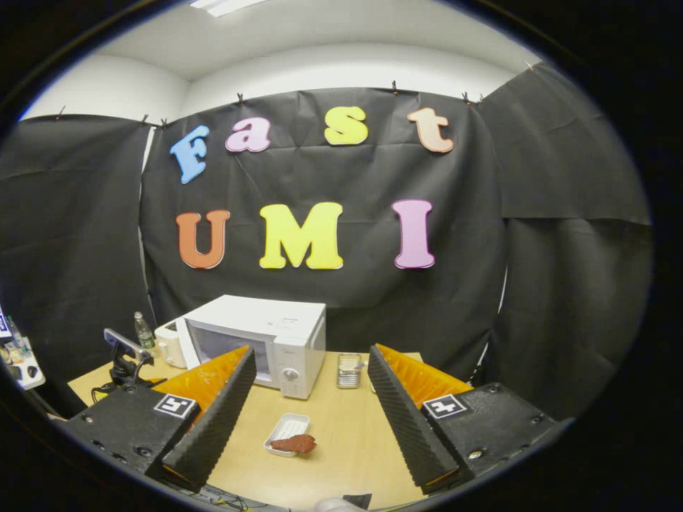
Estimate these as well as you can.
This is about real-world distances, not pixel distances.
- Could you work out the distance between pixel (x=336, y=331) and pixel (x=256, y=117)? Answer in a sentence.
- distance from pixel (x=336, y=331) to pixel (x=256, y=117) is roughly 1.22 metres
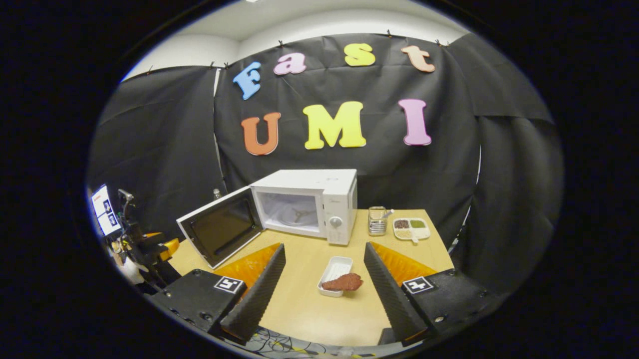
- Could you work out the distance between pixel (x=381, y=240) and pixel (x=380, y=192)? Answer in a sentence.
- distance from pixel (x=381, y=240) to pixel (x=380, y=192) is roughly 0.39 metres
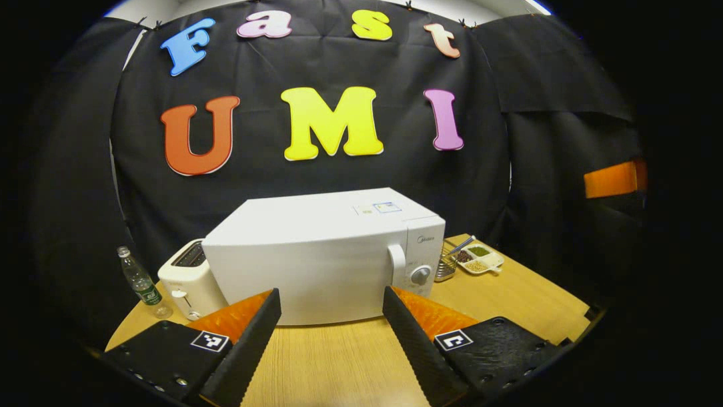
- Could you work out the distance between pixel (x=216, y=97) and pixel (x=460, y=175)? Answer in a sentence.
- distance from pixel (x=216, y=97) to pixel (x=460, y=175) is roughly 0.99 metres
